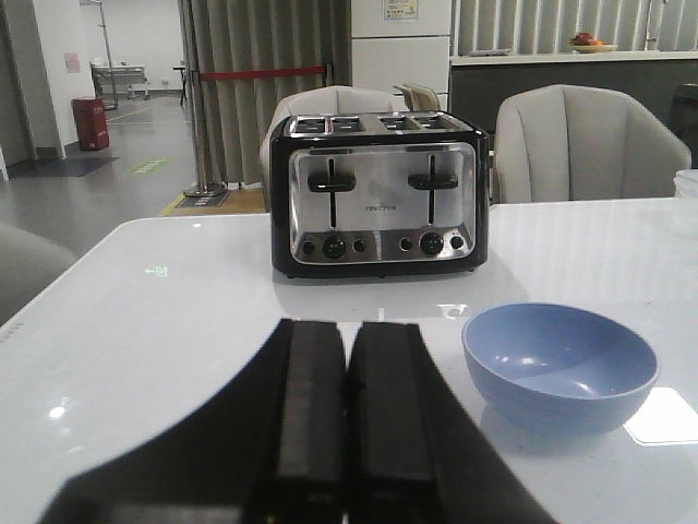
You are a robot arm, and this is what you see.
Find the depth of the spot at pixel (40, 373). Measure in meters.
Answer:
0.478 m.
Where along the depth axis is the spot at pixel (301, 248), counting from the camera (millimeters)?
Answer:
630 mm.
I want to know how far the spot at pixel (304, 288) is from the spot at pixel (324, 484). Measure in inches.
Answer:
22.3 in.
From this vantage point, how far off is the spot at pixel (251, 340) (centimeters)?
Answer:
52.6 cm.
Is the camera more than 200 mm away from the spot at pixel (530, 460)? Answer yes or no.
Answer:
Yes.
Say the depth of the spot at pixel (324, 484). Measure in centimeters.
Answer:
7.2 cm.
